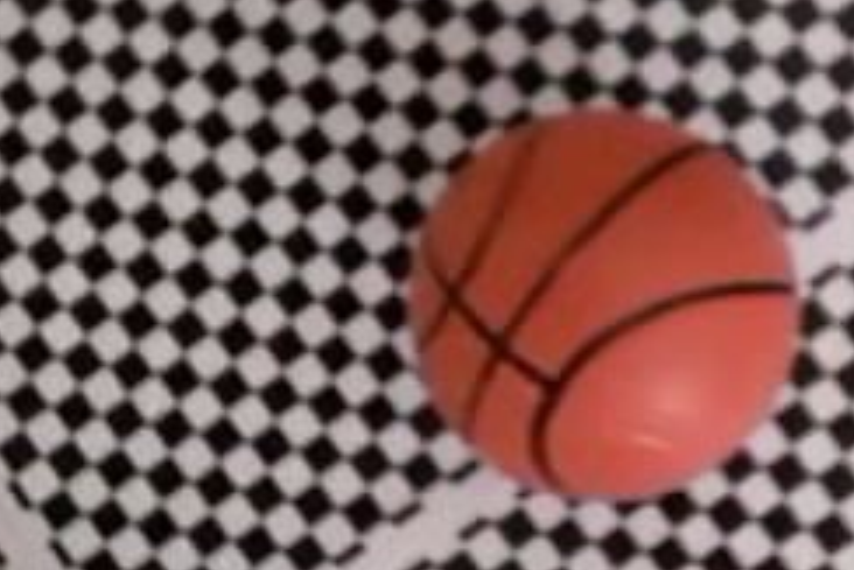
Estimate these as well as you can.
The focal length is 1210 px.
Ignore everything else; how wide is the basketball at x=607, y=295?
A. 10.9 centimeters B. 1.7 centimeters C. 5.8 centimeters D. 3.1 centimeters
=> C
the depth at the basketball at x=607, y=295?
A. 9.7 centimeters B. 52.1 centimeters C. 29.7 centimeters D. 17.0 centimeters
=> D
